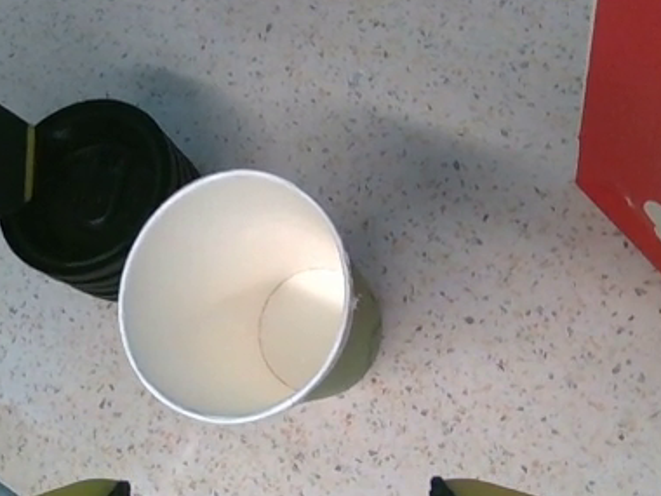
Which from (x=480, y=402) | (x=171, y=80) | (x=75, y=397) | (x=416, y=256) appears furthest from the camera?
(x=171, y=80)

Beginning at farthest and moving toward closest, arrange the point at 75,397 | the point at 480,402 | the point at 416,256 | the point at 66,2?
the point at 66,2
the point at 75,397
the point at 416,256
the point at 480,402

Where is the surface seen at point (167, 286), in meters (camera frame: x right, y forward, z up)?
(-0.065, 0.265, -0.015)

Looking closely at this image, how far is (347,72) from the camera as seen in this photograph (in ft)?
1.191

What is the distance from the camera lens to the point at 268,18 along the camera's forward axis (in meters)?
0.385

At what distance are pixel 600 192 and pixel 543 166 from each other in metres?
0.036

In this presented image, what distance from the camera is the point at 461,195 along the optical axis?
0.330 metres

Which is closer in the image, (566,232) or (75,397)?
(566,232)

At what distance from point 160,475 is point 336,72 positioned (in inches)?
9.02

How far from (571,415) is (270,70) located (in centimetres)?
23.1

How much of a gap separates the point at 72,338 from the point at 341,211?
0.169 metres

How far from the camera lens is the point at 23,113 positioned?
1.388ft

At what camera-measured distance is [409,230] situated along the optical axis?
0.333 metres

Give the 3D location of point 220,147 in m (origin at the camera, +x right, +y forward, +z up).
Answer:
(-0.062, 0.375, 0.056)

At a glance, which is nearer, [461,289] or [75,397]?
[461,289]

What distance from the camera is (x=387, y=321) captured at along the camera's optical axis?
1.069 feet

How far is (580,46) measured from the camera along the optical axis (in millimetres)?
331

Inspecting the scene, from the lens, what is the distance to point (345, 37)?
0.368m

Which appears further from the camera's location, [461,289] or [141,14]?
[141,14]

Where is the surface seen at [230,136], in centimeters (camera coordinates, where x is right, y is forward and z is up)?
(-5.6, 37.4, 6.1)

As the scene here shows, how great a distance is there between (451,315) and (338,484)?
0.094m

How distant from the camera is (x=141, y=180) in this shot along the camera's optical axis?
0.317 metres

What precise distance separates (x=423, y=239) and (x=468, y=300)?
0.118 ft
